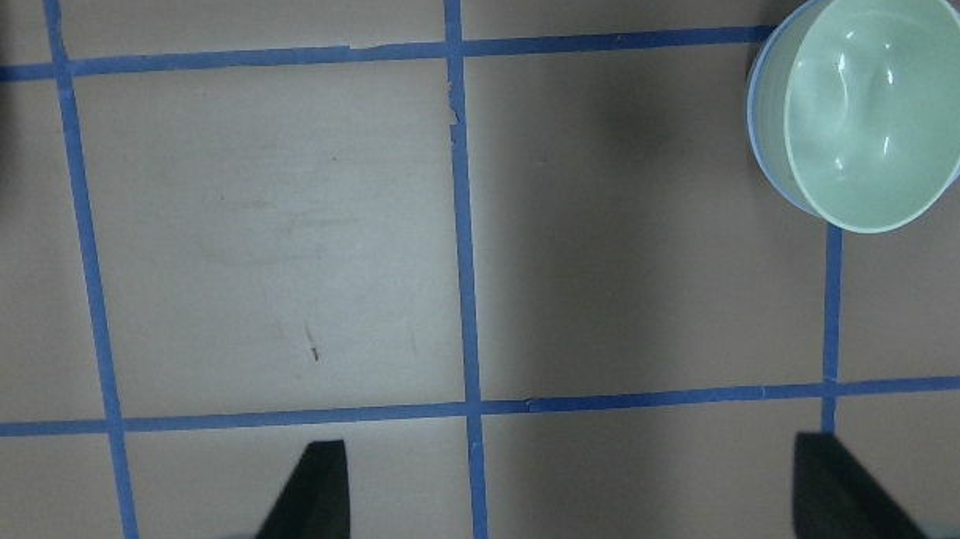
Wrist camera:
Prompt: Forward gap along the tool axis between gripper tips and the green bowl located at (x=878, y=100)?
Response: 11.6 inches ahead.

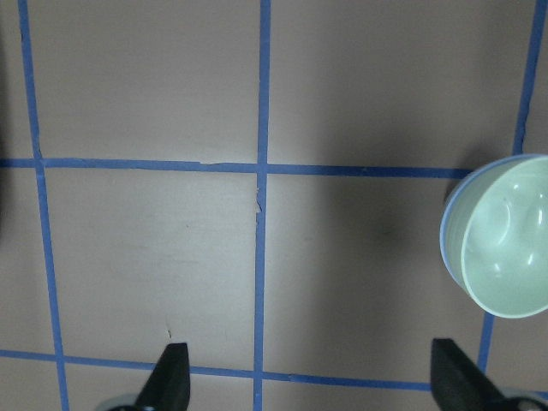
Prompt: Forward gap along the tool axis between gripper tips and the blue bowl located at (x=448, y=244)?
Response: 6.8 inches ahead.

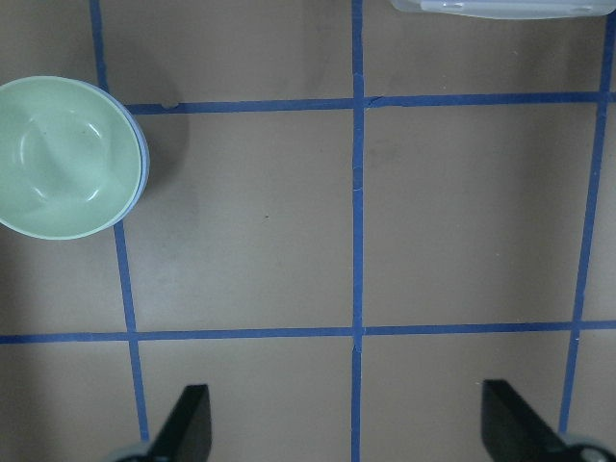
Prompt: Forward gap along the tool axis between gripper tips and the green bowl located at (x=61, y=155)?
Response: 10.9 inches ahead.

